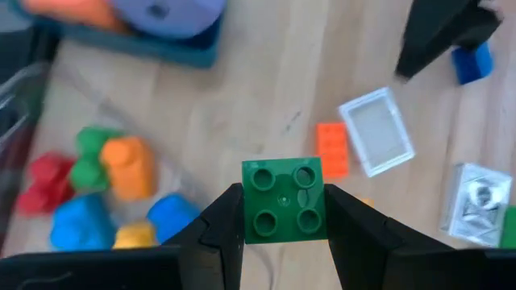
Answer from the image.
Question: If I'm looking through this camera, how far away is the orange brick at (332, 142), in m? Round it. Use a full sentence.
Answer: Relative to the camera, the orange brick at (332, 142) sits at a depth of 0.29 m.

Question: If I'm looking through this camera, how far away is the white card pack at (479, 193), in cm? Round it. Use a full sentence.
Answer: Measured from the camera, the white card pack at (479, 193) is 31 cm away.

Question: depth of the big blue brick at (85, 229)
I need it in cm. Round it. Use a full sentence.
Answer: The big blue brick at (85, 229) has a depth from the camera of 24 cm.

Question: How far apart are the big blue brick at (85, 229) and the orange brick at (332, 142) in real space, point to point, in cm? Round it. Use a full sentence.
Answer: The Euclidean distance from the big blue brick at (85, 229) to the orange brick at (332, 142) measures 26 cm.

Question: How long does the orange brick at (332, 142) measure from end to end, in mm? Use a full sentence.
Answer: Measured end to end, the orange brick at (332, 142) is approximately 61 mm.

